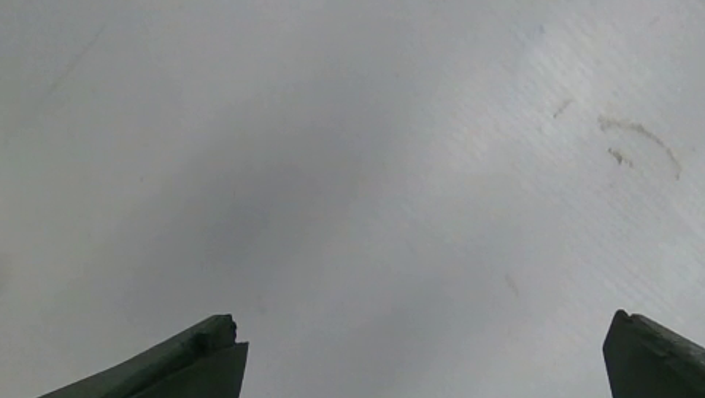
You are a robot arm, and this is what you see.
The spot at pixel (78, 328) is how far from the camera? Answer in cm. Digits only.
32.3

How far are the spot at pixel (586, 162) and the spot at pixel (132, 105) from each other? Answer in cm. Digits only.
21.2

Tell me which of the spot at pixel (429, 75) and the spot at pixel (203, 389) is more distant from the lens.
spot at pixel (429, 75)

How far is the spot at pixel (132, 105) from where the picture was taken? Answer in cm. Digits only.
31.0

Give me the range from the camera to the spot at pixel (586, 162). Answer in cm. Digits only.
28.7

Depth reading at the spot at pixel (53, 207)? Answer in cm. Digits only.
31.9

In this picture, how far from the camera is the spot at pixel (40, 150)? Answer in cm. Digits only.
31.7

